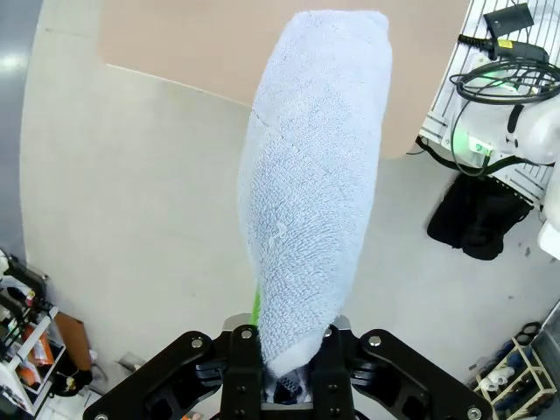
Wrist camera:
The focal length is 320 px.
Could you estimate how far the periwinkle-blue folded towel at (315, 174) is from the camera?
5.1 inches

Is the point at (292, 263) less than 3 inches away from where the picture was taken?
nope

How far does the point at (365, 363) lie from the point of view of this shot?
4.0 inches

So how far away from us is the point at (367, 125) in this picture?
5.8 inches

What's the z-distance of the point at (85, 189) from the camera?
59.4 inches

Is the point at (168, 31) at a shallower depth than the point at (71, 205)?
yep

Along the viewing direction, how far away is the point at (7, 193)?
61.0 inches

